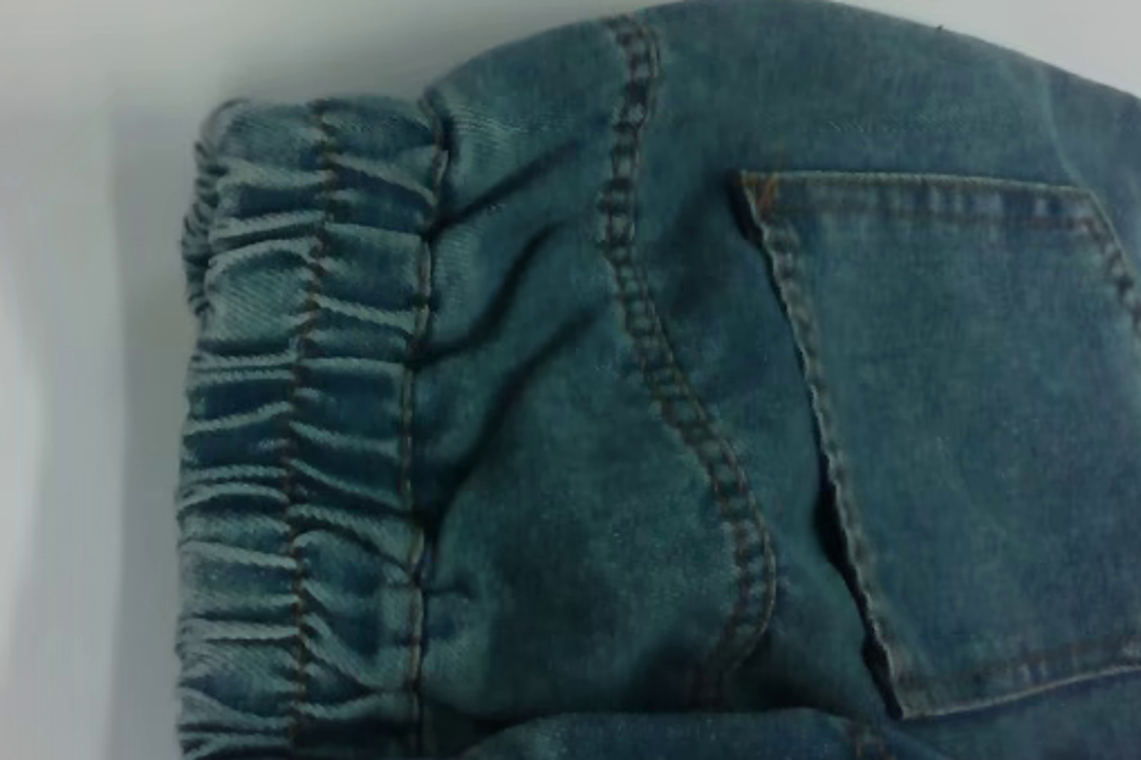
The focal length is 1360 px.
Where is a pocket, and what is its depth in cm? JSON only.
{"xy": [967, 314], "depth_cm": 31.4}
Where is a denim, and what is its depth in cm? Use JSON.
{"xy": [664, 460], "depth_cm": 24.5}
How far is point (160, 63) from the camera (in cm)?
23.9
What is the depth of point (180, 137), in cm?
23.7
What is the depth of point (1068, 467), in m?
0.317
